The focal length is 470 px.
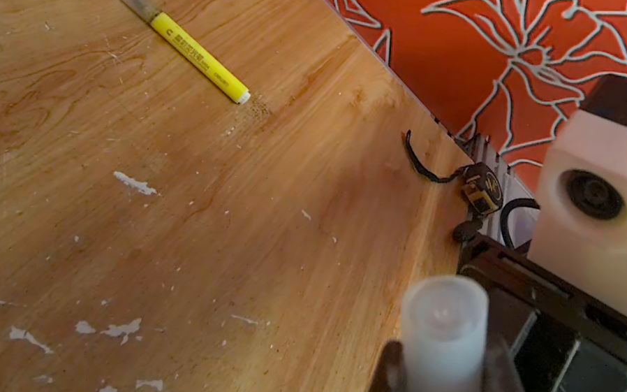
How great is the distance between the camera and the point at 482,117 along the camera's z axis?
2.390 ft

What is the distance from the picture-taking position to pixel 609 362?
15.0 cm

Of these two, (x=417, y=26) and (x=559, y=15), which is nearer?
(x=559, y=15)

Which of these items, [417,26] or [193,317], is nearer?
[193,317]

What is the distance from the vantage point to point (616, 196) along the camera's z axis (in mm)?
124

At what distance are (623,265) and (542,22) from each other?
56.2 cm

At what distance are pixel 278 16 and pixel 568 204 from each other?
47.6 centimetres

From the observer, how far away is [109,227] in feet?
1.15

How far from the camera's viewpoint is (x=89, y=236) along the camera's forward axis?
1.119 ft

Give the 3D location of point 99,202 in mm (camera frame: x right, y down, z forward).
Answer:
(-130, -1, 353)

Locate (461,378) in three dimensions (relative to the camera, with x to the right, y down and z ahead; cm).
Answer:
(2.5, 2.8, 8.0)

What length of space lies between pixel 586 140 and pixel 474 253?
0.09 metres

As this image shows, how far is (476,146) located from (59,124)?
563 millimetres

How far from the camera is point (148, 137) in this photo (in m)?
0.39

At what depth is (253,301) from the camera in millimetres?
385

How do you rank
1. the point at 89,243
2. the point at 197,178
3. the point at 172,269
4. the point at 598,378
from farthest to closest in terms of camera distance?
the point at 197,178
the point at 172,269
the point at 89,243
the point at 598,378

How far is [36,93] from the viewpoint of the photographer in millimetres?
359

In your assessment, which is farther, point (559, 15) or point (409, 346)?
point (559, 15)

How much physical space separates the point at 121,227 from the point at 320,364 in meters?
0.17

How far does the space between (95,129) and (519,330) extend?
31.3cm

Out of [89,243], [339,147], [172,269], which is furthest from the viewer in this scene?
[339,147]

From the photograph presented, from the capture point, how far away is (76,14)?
15.79 inches

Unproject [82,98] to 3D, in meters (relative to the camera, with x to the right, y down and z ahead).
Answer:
(-0.155, -0.068, 0.375)
